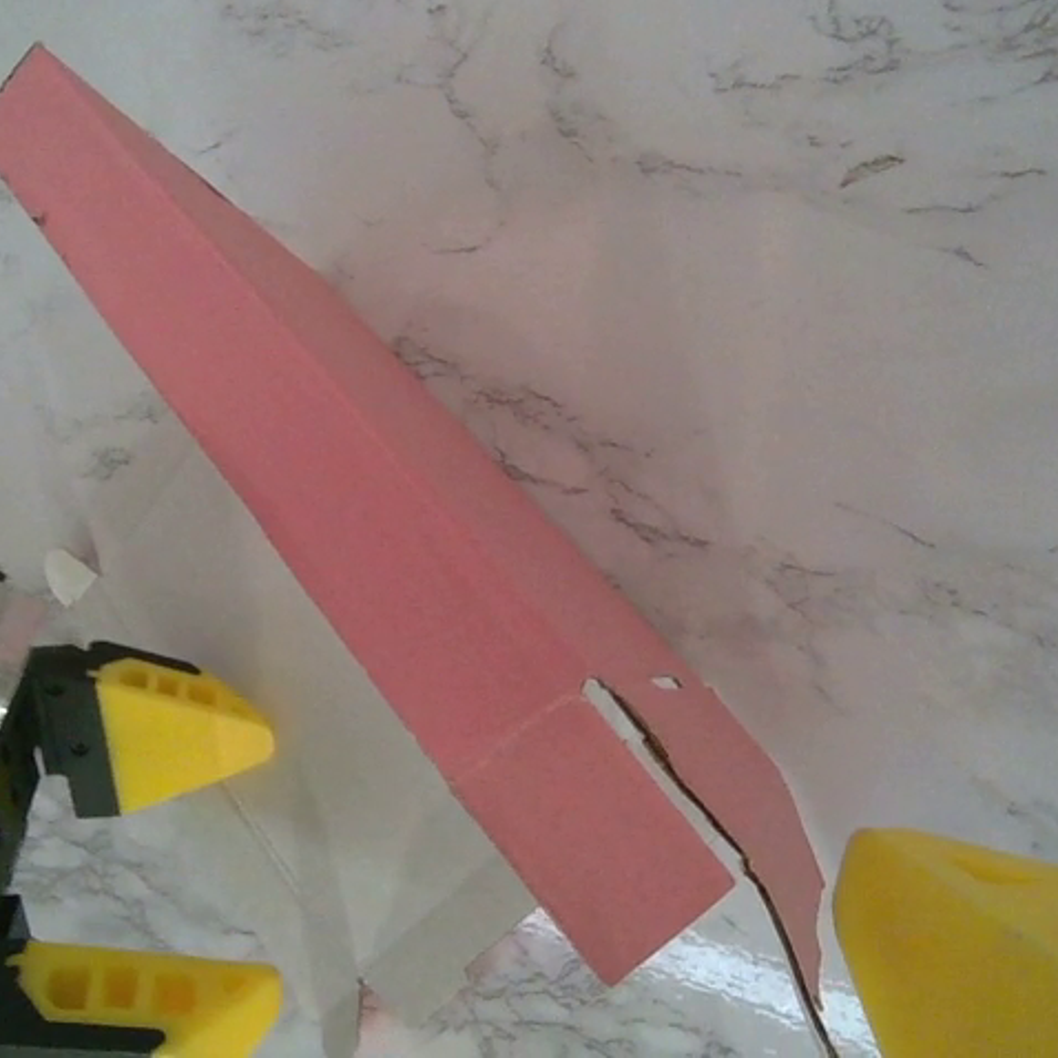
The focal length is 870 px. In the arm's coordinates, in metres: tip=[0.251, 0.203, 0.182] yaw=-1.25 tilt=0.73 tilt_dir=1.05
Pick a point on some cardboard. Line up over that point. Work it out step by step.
Cardboard: pixel (479, 620)
Spot straight below the gripper: (545, 805)
Error right in the picture ≈ -0.011 m
Error up in the picture ≈ 0.027 m
Picture right, in the arm's axes = (cos(yaw), sin(yaw)) = (cos(-1.25), sin(-1.25)) = (0.315, -0.949)
Picture up, in the arm's axes = (-sin(yaw), cos(yaw)) = (0.949, 0.315)
Move = error right * picture right + error up * picture up = -0.011 * (0.315, -0.949) + 0.027 * (0.949, 0.315) = (0.022, 0.019) m
Target = tip + move = (0.251, 0.203) + (0.022, 0.019) = (0.273, 0.222) m
Length of the move = sqrt(0.022^2 + 0.019^2) = 0.029 m
Already lined up (within 0.02 m)? 0.029 >= 0.02, so no
